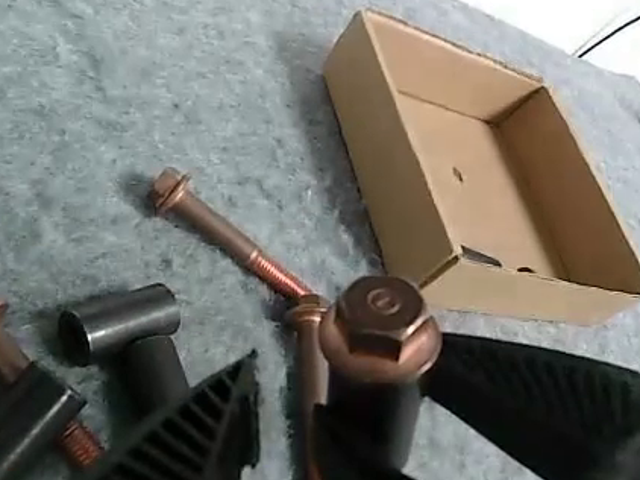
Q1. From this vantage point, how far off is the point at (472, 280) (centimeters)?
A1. About 29.6 centimeters

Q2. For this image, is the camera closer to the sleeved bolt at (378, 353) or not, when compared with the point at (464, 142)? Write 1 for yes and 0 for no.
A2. 1

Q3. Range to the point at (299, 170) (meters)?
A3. About 0.316 meters

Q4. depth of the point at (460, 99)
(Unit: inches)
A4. About 16.9 inches

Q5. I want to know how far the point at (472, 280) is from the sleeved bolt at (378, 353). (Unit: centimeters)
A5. About 19.8 centimeters

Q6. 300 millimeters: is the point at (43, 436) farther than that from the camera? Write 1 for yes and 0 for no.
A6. 0

